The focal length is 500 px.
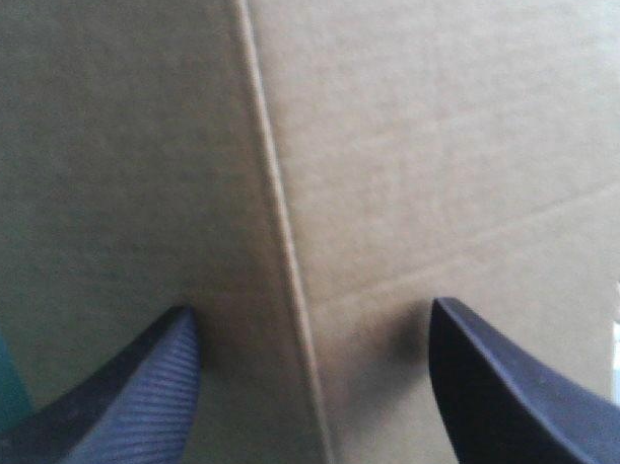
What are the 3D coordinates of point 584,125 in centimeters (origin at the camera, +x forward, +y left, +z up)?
(14.3, -7.8, 3.1)

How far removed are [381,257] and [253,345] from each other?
0.04 m

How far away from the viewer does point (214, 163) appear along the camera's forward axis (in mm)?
99

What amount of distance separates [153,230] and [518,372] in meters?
0.08

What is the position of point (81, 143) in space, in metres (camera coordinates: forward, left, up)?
(0.119, 0.054, 0.021)

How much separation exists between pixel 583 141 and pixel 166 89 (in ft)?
0.38

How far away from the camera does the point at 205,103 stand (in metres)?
0.09

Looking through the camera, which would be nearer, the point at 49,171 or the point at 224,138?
the point at 224,138

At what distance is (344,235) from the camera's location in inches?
4.23

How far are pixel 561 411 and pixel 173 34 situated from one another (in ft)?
0.29

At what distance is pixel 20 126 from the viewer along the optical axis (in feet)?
0.43

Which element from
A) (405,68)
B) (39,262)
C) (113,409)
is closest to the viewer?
(113,409)

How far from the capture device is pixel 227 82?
0.09 meters

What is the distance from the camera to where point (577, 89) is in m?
0.14

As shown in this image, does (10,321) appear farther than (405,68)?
Yes

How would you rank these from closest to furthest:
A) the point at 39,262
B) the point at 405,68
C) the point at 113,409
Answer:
the point at 113,409 → the point at 405,68 → the point at 39,262

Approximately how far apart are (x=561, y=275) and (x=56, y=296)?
0.500 ft

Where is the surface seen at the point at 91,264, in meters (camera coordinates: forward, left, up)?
(0.136, 0.059, -0.009)

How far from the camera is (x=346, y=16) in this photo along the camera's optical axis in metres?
0.10

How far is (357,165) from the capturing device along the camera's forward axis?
106mm

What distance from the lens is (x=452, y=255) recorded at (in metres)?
0.13

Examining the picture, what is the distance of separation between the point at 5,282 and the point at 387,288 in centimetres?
13.0
